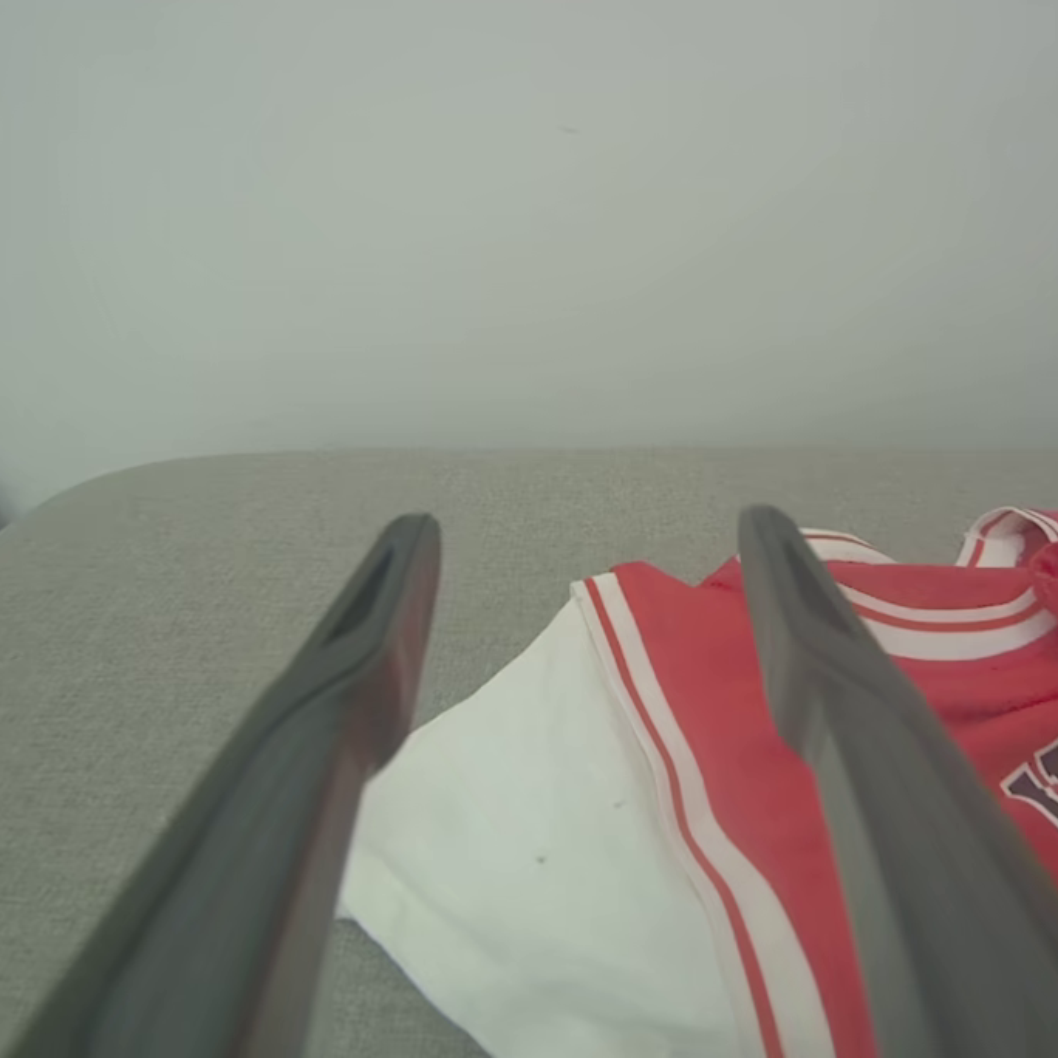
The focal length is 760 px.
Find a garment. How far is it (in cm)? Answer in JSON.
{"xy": [591, 870], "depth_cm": 21.4}
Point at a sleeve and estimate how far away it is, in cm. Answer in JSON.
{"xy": [515, 885], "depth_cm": 21.4}
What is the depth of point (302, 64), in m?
0.492
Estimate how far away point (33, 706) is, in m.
0.278
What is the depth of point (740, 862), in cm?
19.8
